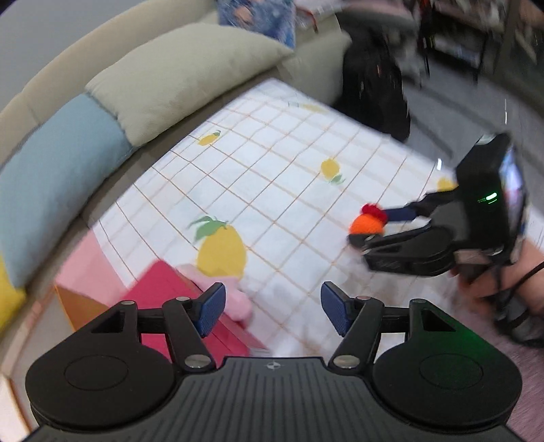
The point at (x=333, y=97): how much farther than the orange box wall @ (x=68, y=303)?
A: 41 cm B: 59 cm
B
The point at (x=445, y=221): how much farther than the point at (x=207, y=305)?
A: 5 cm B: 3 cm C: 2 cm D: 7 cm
D
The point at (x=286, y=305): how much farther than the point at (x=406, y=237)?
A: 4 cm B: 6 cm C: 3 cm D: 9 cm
D
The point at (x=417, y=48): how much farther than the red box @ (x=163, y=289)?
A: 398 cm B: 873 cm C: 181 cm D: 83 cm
D
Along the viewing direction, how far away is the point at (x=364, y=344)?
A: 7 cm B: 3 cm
A
